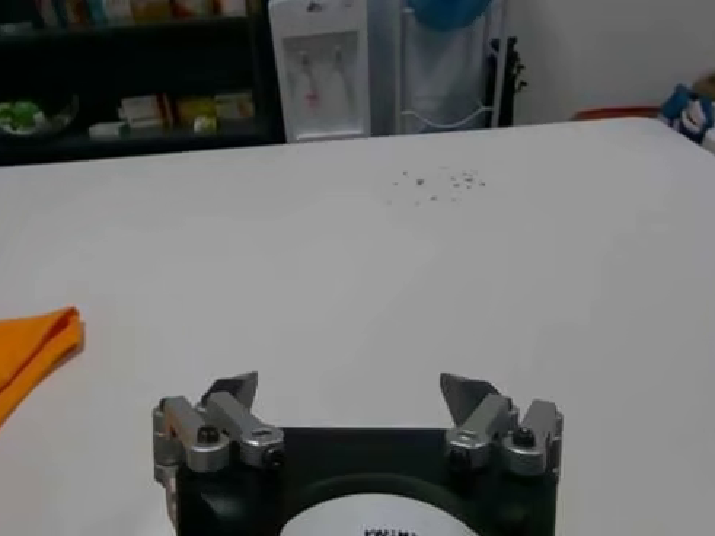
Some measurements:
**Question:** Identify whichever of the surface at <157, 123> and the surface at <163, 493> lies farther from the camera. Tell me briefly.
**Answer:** The surface at <157, 123> is more distant.

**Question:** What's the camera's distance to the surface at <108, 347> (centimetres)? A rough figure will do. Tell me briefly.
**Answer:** Depth: 36 cm.

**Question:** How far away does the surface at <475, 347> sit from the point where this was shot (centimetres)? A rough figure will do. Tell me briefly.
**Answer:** It's roughly 34 cm from the lens.

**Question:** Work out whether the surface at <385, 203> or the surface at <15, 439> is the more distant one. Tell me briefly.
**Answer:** The surface at <385, 203> is the more distant one.

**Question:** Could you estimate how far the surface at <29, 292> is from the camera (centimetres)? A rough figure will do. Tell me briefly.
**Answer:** Close to 42 cm.

